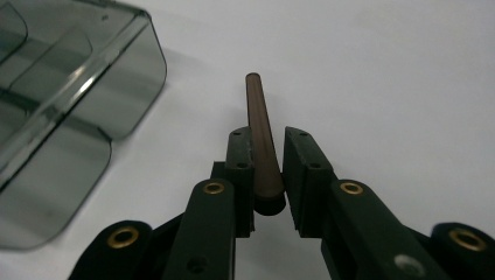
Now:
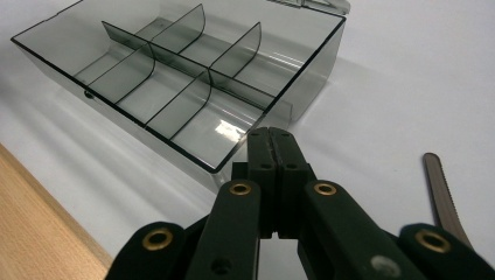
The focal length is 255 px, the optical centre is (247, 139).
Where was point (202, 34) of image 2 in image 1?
[27, 40]
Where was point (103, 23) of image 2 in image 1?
out of view
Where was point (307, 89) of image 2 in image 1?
[124, 103]
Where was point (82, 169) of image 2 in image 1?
out of view
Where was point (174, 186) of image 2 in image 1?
out of view
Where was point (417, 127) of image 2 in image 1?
hidden
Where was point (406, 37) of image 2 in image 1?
[253, 24]
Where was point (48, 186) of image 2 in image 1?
out of view
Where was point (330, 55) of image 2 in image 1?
[148, 61]
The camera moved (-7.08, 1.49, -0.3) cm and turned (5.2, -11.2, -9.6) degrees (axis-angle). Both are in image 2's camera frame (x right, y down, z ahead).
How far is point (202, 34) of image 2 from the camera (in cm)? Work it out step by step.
Same point in image 1: (27, 40)
Lens distortion: small
With the camera's turn undone = (27, 40) rotated by (-5.2, 11.2, 9.6) degrees = (121, 50)
Parallax in x = 121 - 202 = -81 px
Pixels from centre = 121 - 247 = -126 px
Depth = (focal length * move right - pixels from centre * move ahead) / parallax = (255 * (-7.08) - (-126) * (-0.3)) / (-81) = (-1805.4 - 37.8) / (-81) = -1843.2 / (-81) = 22.8 cm
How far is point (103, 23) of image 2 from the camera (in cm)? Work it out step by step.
Same point in image 1: out of view, so can't triangulate
Depth ≈ 20.6 cm
